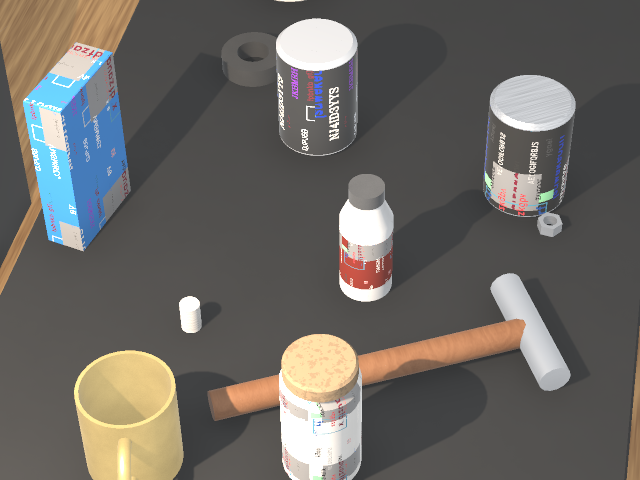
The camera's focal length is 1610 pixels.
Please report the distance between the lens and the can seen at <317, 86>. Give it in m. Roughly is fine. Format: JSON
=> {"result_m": 1.4}
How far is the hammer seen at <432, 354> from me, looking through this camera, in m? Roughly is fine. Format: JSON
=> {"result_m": 1.3}
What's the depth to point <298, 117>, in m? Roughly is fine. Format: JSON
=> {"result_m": 1.5}
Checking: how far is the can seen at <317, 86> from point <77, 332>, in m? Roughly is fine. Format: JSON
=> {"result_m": 0.3}
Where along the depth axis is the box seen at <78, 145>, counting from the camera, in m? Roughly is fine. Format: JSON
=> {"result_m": 1.3}
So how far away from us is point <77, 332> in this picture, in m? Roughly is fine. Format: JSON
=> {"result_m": 1.3}
